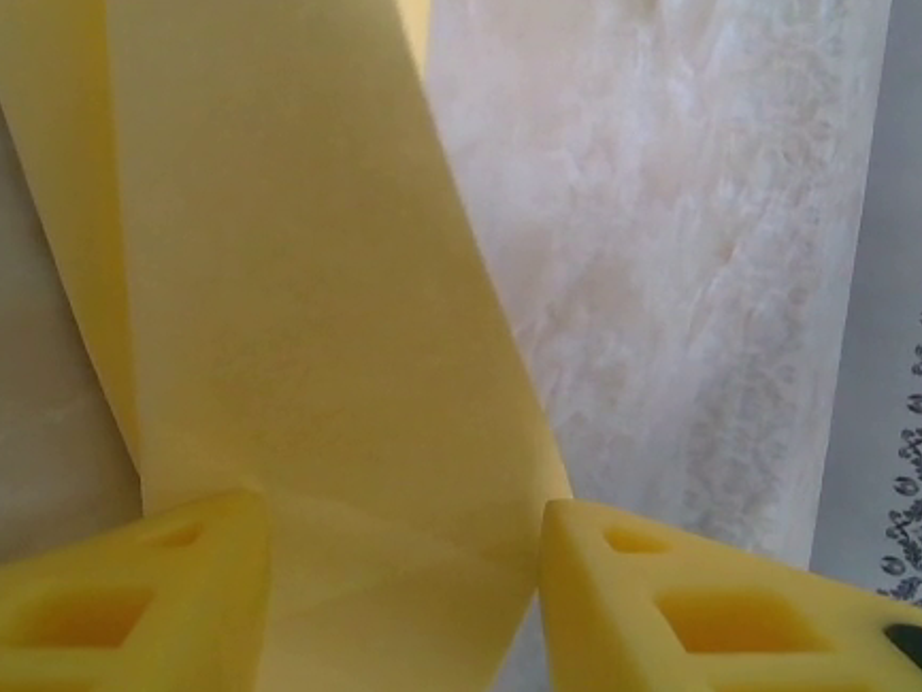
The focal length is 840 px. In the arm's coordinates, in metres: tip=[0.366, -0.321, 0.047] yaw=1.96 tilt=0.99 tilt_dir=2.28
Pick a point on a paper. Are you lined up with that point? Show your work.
Paper: pixel (258, 213)
Spot straight below the gripper: (377, 527)
Gap right in the image ≈ -0.011 m
Gap up in the image ≈ 0.037 m
Image right, in the arm's axes = (cos(yaw), sin(yaw)) = (cos(1.96), sin(1.96)) = (-0.379, 0.925)
Image up, in the arm's axes = (-sin(yaw), cos(yaw)) = (-0.925, -0.379)
Move = gap right × image right + gap up × image up = -0.011 × (-0.379, 0.925) + 0.037 × (-0.925, -0.379) = (-0.030, -0.024) m
New position = tip + move = (0.366, -0.321) + (-0.030, -0.024) = (0.336, -0.345) m
Distance to move = √((-0.030)² + (-0.024)²) = 0.038 m
Lined up (within 0.02 m)? 0.038 ≥ 0.02, so no
